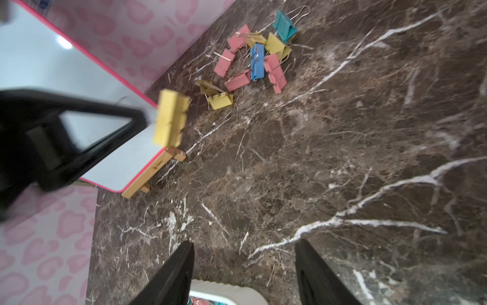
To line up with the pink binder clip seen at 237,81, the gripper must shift left.
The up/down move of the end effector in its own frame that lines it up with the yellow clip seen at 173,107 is 1.9 in up.
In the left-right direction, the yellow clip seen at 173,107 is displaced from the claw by 2.8 in to the left.
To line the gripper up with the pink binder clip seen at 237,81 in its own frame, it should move 0.4 in to the left and 2.1 in up.
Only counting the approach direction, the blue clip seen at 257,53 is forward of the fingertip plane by 11.4 in.
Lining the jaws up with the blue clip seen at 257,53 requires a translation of 1.0 in to the right and 3.9 in up.
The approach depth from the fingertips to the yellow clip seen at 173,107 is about 4.4 in.
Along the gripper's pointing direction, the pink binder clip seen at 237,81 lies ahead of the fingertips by 11.6 in.
